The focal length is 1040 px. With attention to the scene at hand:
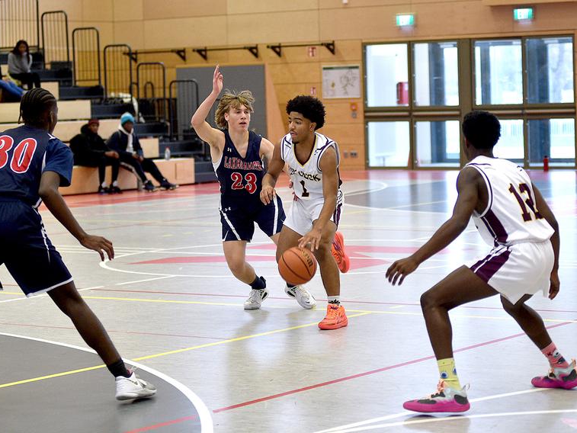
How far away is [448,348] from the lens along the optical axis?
16.8 feet

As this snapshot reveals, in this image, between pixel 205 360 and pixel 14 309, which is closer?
pixel 205 360

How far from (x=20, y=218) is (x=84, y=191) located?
17.1 meters

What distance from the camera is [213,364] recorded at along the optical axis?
247 inches

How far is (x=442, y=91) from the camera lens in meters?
26.4

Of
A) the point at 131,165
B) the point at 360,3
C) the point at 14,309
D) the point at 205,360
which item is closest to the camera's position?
the point at 205,360

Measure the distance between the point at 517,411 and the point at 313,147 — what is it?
297cm

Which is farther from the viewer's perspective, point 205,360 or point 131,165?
point 131,165

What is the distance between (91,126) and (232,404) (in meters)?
17.1

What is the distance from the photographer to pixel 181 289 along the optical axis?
931cm

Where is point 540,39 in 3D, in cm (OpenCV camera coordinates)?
(602, -424, 2508)

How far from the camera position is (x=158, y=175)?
22.3 m

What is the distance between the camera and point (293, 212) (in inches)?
305

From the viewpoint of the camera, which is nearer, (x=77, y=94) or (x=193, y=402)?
(x=193, y=402)

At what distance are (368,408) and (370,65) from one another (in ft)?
74.2

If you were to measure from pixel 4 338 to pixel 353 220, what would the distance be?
8316mm

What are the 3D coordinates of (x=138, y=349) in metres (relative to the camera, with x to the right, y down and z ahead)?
(-0.98, 0.87, 6.78)

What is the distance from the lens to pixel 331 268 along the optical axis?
750 cm

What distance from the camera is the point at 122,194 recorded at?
21.7m

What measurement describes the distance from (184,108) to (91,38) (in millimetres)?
3718

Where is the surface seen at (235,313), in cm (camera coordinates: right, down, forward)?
(-41, 75, 808)

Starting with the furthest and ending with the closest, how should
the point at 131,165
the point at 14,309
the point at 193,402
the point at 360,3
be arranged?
the point at 360,3
the point at 131,165
the point at 14,309
the point at 193,402

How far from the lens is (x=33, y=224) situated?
536 cm
